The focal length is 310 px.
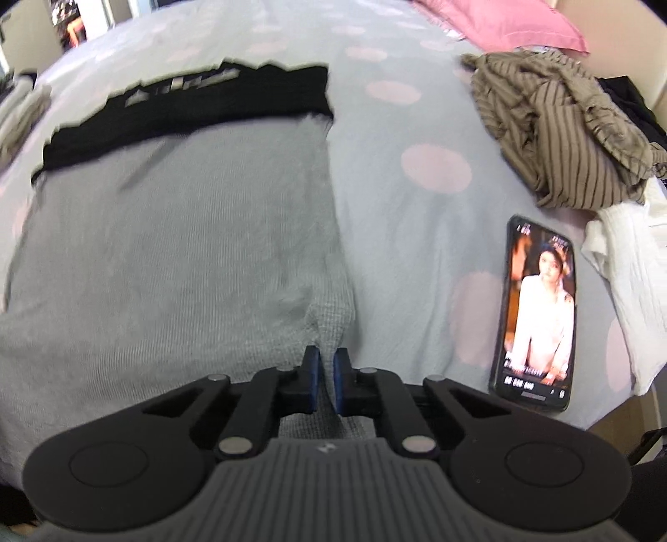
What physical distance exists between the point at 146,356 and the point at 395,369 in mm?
166

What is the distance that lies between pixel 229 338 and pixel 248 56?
1.543 ft

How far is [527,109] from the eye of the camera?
25.6 cm

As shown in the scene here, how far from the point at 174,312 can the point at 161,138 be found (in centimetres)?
22.0

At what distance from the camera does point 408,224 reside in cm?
23.7

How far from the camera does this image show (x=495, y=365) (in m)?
0.183

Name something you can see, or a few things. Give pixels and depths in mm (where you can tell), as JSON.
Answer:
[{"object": "crumpled brown striped garment", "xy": [559, 138], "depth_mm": 218}, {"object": "pink pillow", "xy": [512, 21]}, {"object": "phone", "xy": [537, 316], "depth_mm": 194}]

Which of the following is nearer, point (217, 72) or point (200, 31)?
point (217, 72)

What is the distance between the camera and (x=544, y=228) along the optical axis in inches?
8.99

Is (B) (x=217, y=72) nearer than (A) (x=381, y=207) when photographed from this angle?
No

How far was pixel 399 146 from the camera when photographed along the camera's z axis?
28.3cm

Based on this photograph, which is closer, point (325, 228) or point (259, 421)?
point (259, 421)

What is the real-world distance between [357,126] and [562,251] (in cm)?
23.4

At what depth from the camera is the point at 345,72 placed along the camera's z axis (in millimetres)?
368

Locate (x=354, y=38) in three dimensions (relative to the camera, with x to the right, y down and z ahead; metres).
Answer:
(0.044, -0.454, 0.455)

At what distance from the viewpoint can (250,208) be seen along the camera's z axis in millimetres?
242

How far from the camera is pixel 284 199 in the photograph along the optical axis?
246 mm

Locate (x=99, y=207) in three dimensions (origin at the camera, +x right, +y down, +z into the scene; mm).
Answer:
(-232, -74, 245)
